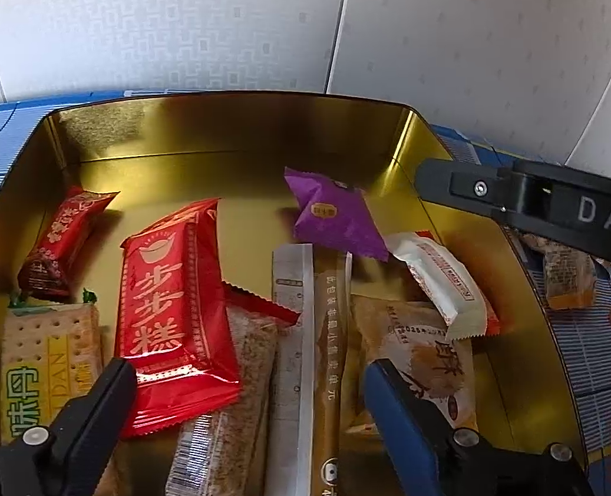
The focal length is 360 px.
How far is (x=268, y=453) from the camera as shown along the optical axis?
5.25 inches

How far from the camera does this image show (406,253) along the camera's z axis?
0.209 m

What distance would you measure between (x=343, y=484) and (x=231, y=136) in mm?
229

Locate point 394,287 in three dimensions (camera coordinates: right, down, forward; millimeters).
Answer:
(54, 23, 211)

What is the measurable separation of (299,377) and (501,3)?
403mm

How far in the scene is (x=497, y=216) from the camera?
10.2 centimetres

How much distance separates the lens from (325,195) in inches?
8.14

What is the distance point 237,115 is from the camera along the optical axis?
24.0cm

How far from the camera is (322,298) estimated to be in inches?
7.27

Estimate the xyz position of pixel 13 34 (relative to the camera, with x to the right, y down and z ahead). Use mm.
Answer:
(-300, -241, 241)

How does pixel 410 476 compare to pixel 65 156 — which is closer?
pixel 410 476

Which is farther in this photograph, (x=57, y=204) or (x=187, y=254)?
(x=57, y=204)

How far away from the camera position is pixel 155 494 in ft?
0.377

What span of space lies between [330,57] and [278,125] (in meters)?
0.142

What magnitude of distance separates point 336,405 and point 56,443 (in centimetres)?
11.4

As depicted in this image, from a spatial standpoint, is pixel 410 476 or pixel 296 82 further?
pixel 296 82

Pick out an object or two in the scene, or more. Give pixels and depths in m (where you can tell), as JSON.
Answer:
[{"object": "long gold sachet", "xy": [329, 383], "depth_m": 0.152}, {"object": "purple packet", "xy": [335, 215], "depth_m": 0.202}, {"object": "big red bar", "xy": [173, 313], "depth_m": 0.137}, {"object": "clear-and-orange snack packet", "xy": [568, 277]}, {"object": "white packet", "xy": [444, 283], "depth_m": 0.185}, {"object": "gold tin", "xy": [229, 130], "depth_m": 0.247}]

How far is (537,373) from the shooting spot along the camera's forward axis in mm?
152
